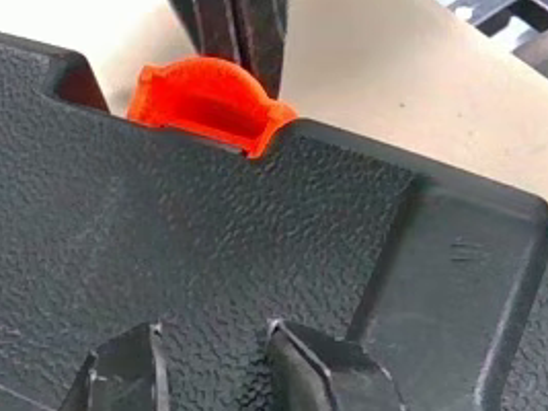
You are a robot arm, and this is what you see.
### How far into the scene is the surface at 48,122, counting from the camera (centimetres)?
13.2 cm

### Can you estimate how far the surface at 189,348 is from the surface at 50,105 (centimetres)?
5.3 cm

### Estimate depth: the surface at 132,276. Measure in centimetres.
11.1 cm

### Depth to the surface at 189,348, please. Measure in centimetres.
10.5 cm

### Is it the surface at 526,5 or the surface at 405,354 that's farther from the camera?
the surface at 526,5

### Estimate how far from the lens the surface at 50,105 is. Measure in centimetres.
13.5 cm

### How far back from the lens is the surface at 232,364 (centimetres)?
10.4 cm

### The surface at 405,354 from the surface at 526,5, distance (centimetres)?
78.5 cm

